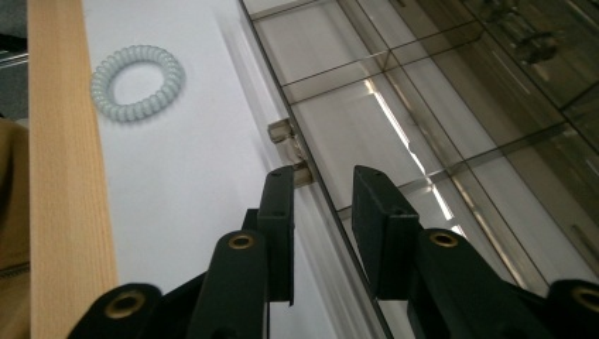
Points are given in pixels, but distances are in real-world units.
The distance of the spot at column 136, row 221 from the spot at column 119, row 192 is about 2 cm.
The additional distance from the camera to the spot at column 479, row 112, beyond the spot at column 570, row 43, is 6 cm.
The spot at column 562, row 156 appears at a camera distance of 16 cm.
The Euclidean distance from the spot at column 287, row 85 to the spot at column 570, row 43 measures 13 cm.
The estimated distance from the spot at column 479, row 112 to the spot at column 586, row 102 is 6 cm.
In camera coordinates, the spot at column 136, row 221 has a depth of 15 cm.
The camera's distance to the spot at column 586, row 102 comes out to 12 cm.
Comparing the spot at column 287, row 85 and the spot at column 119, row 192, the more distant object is the spot at column 287, row 85.
